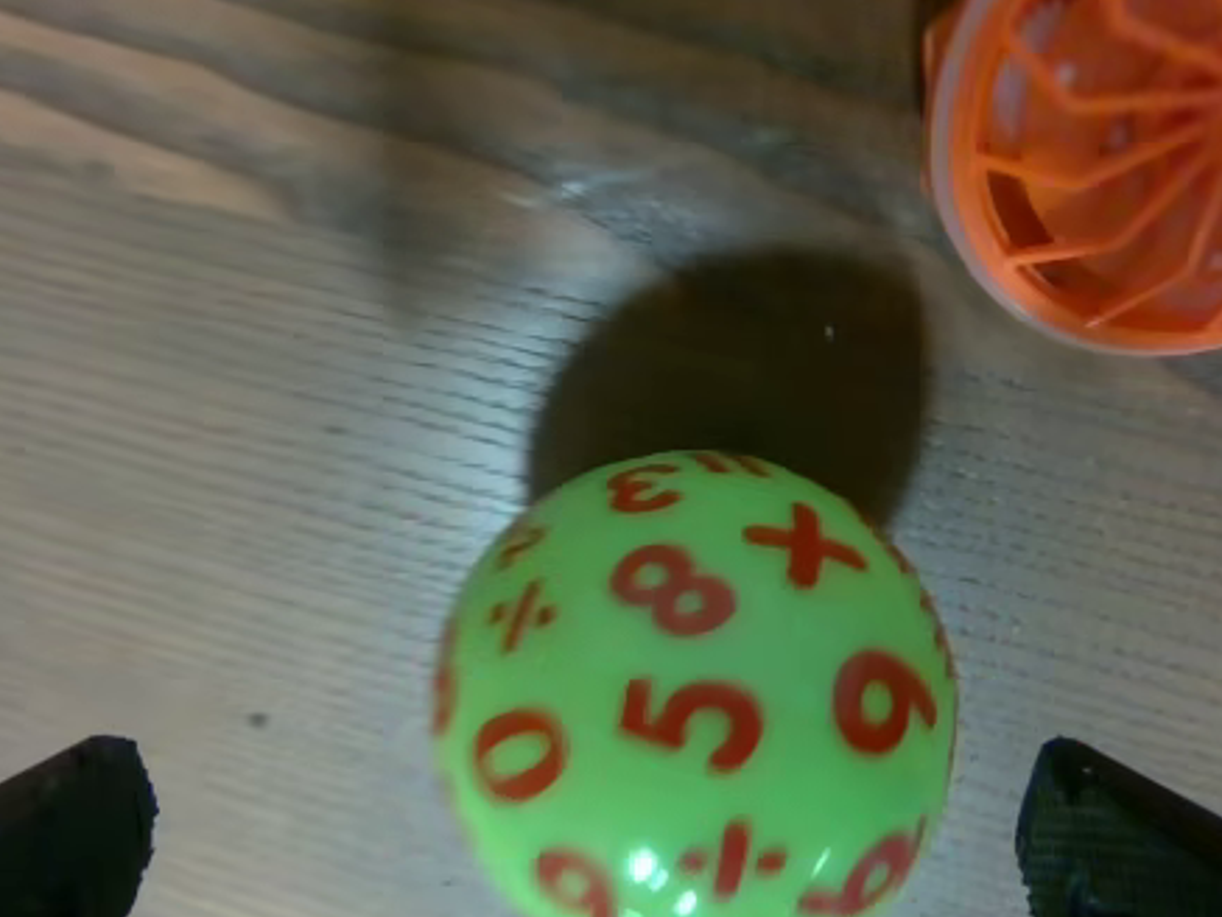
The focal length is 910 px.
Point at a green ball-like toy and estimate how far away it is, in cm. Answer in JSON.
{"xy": [694, 728], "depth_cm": 8.8}
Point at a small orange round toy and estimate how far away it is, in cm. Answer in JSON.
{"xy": [1192, 113], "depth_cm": 8.6}
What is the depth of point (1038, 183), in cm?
9.2
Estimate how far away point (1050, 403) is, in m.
0.127
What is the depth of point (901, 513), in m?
0.139
